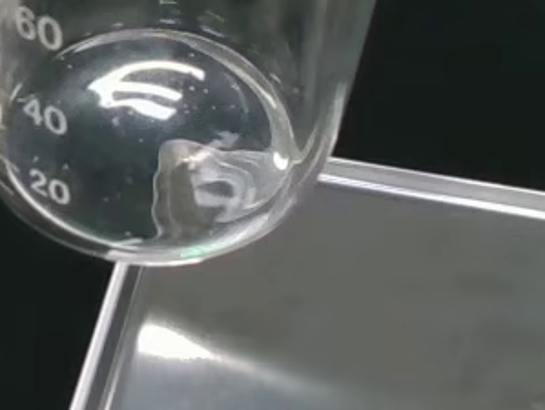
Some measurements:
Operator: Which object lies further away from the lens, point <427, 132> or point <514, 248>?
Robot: point <427, 132>
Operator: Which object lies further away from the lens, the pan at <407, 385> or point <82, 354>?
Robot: point <82, 354>
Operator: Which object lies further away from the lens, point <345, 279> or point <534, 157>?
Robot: point <534, 157>
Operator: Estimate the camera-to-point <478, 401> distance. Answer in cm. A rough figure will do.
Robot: 37 cm
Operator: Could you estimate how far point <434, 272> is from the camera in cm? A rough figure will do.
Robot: 41 cm
